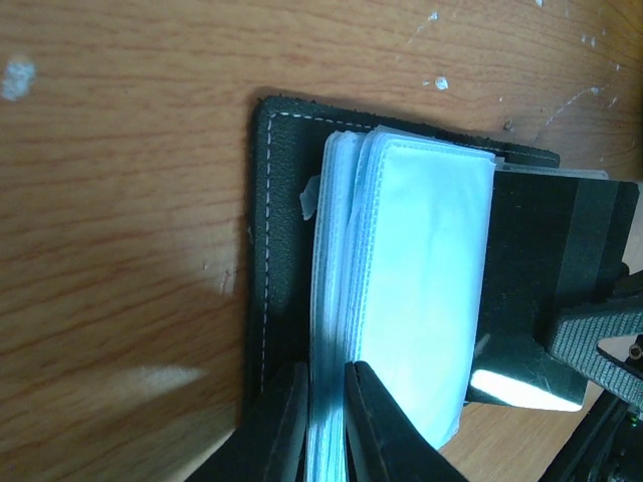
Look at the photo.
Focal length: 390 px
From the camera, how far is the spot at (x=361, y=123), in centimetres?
9.6
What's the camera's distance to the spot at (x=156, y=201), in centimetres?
7.0
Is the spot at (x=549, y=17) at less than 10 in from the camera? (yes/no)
yes
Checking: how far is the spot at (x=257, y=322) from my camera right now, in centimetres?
8.7
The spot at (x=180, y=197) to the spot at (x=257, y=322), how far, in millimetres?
32
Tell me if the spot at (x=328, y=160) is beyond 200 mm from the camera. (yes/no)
no
